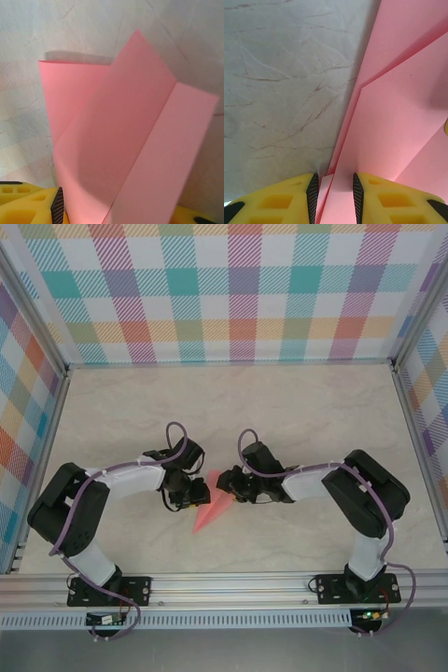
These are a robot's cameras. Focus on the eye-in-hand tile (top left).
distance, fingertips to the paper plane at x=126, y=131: 4.1 cm.
